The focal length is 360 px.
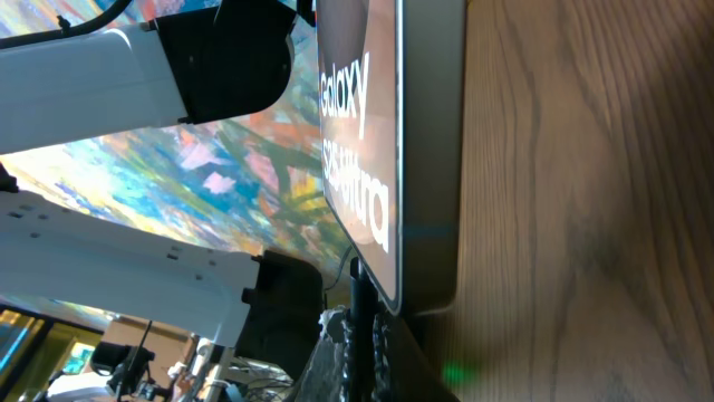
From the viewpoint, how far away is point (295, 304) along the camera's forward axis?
30.3 centimetres

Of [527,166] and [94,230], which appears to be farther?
[527,166]

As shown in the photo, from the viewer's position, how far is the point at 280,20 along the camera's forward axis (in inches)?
7.84

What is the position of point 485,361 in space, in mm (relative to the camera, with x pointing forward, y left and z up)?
(274, -101, -123)

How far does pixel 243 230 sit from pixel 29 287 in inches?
51.22

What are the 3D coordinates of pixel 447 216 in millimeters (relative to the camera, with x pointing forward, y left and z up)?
(45, -12, -2)

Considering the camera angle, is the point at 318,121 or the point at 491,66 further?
the point at 318,121

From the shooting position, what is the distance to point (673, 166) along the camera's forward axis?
208mm

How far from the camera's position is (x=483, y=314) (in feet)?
0.969

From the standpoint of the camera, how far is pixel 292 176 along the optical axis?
1145mm

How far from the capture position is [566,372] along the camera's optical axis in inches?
8.48

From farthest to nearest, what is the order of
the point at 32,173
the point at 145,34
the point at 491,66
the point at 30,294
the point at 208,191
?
the point at 32,173 > the point at 208,191 > the point at 491,66 > the point at 30,294 > the point at 145,34

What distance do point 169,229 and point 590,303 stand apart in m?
1.745

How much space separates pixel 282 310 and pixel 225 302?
0.046 meters

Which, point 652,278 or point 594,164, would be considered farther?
point 594,164

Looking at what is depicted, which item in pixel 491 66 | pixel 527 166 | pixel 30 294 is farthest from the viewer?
pixel 491 66

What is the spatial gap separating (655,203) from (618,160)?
0.044m

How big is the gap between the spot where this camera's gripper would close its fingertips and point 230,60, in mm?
164

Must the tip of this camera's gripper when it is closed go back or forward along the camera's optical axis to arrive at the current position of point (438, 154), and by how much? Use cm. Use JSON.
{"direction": "back", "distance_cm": 5.1}

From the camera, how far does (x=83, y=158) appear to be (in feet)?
4.327

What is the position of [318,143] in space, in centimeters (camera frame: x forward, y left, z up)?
(99.6, 9.6, 15.3)

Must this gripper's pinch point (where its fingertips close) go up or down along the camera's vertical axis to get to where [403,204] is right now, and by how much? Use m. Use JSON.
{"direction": "up", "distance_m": 0.034}

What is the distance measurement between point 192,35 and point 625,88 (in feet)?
0.951

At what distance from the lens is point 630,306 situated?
198 mm

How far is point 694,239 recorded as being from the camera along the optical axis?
7.25 inches

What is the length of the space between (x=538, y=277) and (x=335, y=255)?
1278mm

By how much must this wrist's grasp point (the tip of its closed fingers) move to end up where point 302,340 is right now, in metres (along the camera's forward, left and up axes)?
(0.200, 0.041, -0.080)
